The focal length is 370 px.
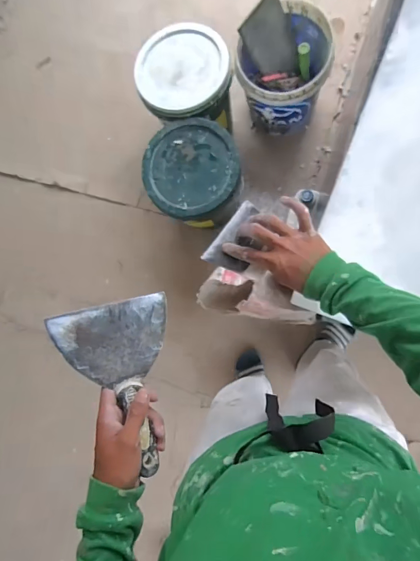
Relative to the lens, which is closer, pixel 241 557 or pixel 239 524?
pixel 241 557

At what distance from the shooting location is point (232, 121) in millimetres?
1432

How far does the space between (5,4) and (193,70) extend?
110.0 centimetres

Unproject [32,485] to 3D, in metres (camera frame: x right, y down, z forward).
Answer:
(-0.809, 0.934, 1.687)

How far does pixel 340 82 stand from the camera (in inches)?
54.46

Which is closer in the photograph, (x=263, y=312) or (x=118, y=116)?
(x=263, y=312)

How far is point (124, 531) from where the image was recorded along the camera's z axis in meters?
0.386

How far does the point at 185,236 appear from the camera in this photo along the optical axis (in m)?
1.433

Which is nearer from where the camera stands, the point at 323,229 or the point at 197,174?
the point at 323,229

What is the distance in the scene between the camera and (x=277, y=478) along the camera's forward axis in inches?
14.67

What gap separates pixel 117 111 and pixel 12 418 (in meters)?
1.483

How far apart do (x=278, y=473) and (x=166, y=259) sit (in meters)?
1.143

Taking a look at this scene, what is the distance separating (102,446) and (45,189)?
4.569 feet

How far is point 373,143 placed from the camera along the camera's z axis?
589mm

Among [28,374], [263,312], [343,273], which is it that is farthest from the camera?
[28,374]

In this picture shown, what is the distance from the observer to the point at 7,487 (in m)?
1.653

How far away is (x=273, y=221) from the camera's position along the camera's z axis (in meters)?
0.500

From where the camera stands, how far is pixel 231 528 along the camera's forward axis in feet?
1.056

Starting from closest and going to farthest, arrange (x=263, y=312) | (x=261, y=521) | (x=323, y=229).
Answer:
(x=261, y=521) → (x=323, y=229) → (x=263, y=312)

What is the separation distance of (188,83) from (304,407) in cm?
98.0

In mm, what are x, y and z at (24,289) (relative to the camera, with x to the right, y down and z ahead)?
(-766, 38, 1557)

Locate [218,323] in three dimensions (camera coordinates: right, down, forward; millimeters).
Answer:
(34, 163, 1402)

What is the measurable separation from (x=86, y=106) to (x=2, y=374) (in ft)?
4.186
